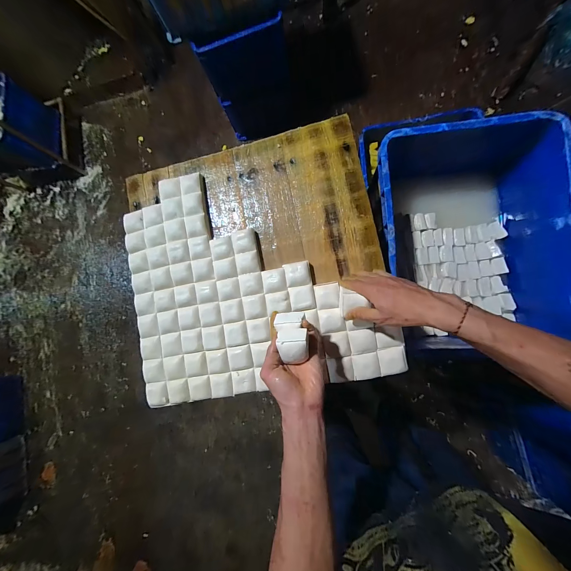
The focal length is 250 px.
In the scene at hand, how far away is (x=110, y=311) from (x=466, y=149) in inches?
72.29

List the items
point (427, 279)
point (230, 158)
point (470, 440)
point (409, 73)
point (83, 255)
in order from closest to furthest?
point (230, 158) < point (427, 279) < point (470, 440) < point (409, 73) < point (83, 255)

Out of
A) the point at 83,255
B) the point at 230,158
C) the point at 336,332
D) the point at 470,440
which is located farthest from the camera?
the point at 83,255

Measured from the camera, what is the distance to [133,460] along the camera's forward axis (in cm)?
143.2

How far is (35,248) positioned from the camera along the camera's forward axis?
165.7 cm

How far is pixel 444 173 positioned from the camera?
0.67 m

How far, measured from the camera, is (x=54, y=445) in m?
1.47

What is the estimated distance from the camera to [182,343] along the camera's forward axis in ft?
1.65

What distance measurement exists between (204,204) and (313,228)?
237 millimetres

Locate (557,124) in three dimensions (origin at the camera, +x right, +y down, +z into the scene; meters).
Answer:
(0.531, -0.313, 0.483)

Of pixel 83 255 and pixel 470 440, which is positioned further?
pixel 83 255

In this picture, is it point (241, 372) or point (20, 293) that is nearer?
point (241, 372)

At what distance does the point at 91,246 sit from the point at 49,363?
0.77 metres

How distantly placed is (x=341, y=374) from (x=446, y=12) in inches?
75.23

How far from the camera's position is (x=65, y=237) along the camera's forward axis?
1596 millimetres

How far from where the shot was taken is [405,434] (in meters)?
0.61

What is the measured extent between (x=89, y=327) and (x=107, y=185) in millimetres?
912

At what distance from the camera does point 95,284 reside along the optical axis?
1532 millimetres

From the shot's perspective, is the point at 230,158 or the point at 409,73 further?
the point at 409,73

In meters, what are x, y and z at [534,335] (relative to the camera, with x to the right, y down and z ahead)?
(0.284, 0.057, 0.282)

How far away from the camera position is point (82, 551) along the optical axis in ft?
4.61

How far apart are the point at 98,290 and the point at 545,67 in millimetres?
2587

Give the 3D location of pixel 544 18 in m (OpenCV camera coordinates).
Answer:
(1.159, -1.196, 1.108)
